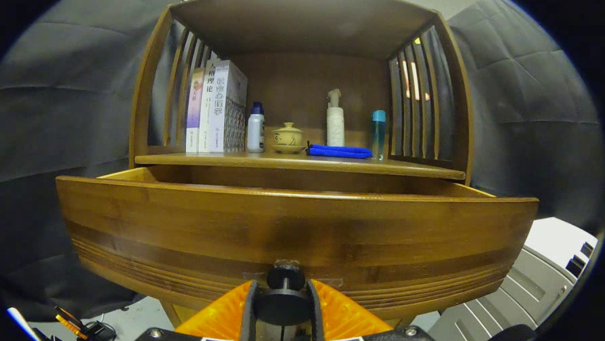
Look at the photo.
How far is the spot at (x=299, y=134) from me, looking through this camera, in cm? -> 51.7 centimetres
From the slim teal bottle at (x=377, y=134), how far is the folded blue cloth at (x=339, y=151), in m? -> 0.147 metres
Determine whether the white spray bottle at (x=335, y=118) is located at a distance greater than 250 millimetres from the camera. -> yep
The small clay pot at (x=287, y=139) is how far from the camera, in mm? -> 510 millimetres
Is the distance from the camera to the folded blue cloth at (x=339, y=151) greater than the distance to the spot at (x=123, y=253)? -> yep
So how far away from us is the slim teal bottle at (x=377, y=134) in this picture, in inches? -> 21.1 inches
